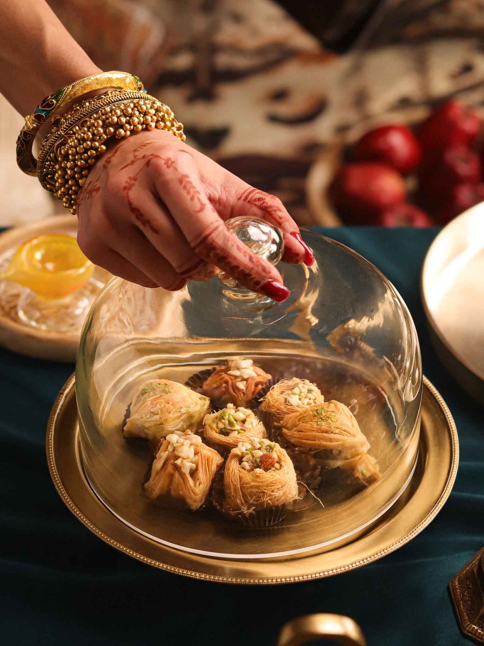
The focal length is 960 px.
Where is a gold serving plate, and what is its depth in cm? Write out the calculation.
Pixel: (266, 569)
Endpoints: (69, 508), (446, 498)
Apparent size = √((446 − 69)² + (508 − 498)²) = 377 px
Actual size ≈ 20.3 cm
Distance = focal length × actual size / apparent size = 960 × 20.3 / 377 = 51.7 cm
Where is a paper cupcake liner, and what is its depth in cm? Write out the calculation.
Pixel: (251, 517)
Endpoints: (212, 493), (278, 523)
Apparent size = √((278 − 212)² + (523 − 493)²) = 72 px
Actual size ≈ 3.8 cm
Distance = focal length × actual size / apparent size = 960 × 3.8 / 72 = 50.7 cm
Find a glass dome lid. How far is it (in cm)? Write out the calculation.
Pixel: (251, 403)
Endpoints: (81, 437), (419, 373)
Apparent size = √((419 − 81)² + (437 − 373)²) = 344 px
Actual size ≈ 18.8 cm
Distance = focal length × actual size / apparent size = 960 × 18.8 / 344 = 52.5 cm
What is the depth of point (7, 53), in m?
0.57
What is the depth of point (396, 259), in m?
0.75
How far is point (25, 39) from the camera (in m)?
0.57
